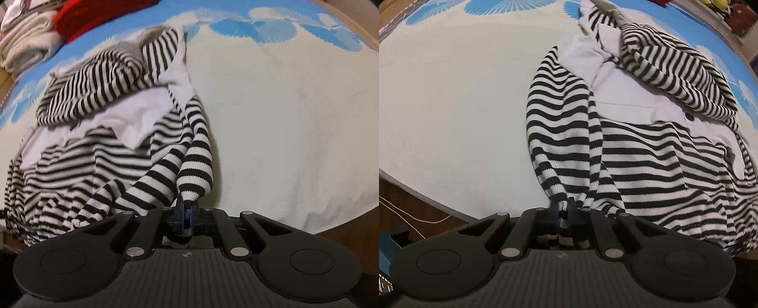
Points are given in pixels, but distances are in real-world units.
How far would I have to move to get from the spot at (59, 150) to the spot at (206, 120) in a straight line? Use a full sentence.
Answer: From the spot at (59, 150) to the spot at (206, 120) it is 0.270 m.
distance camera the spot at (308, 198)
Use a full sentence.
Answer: The distance from the camera to the spot at (308, 198) is 0.171 m.
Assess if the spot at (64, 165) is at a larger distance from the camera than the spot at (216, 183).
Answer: yep
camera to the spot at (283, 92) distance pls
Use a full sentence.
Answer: The distance between the lens and the spot at (283, 92) is 0.243 m.
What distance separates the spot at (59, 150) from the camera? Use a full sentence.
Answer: The distance between the lens and the spot at (59, 150) is 0.267 m.
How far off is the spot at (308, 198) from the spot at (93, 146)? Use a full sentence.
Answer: Taking depth into account, the spot at (93, 146) and the spot at (308, 198) are 0.310 m apart.
